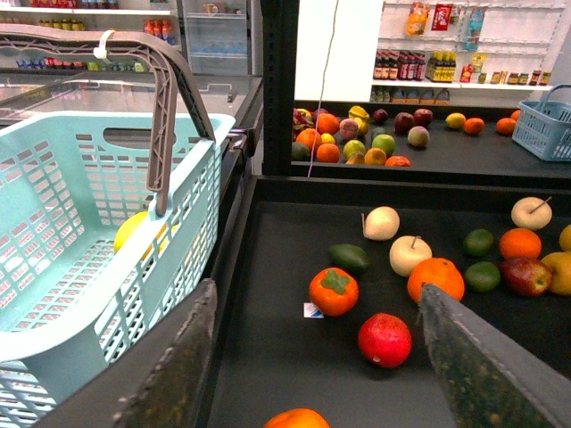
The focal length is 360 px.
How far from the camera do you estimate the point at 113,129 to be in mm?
499

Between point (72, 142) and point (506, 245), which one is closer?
point (72, 142)

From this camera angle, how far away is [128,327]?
270 millimetres

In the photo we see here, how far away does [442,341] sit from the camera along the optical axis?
9.0 centimetres

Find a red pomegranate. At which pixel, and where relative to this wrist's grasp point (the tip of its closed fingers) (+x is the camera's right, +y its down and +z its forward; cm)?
(384, 339), offset (14.2, 16.4, 43.7)

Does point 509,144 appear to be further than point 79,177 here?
Yes

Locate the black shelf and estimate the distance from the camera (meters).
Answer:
[268,358], 0.569 meters

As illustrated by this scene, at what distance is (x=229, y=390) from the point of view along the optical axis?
0.519 metres

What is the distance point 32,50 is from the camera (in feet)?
0.888

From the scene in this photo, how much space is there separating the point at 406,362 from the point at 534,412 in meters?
0.560

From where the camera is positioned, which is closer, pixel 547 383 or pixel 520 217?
pixel 547 383

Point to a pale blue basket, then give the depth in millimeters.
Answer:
(62, 268), 491 millimeters

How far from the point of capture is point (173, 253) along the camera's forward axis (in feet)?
1.123

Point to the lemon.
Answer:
(126, 230)

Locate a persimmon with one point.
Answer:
(332, 291)

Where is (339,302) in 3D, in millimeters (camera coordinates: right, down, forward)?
(95, 149, 621)

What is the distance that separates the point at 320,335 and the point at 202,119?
0.422 meters

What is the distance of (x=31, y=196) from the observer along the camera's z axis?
45.4cm

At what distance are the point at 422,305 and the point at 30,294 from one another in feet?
1.633

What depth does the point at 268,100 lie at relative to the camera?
0.873 meters

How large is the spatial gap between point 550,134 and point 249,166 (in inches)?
43.54

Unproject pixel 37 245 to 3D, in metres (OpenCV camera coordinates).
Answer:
(-0.323, 0.037, 0.460)
